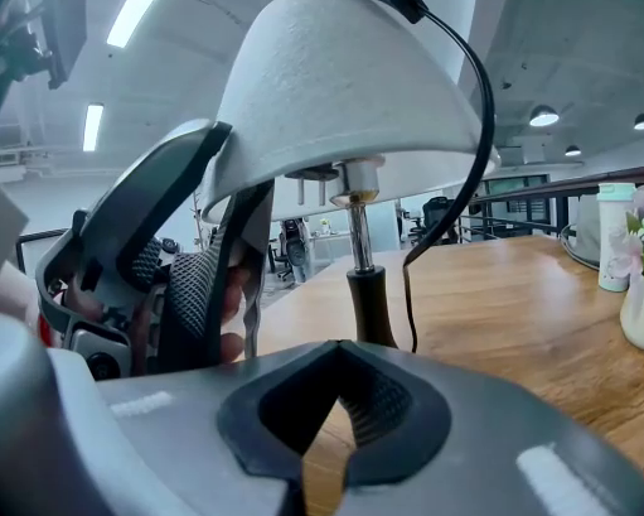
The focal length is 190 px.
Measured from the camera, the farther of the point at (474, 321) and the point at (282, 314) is the point at (282, 314).
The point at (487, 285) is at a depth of 32.8cm.
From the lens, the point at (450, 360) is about 19.4cm away.
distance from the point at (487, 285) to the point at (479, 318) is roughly 14.4cm
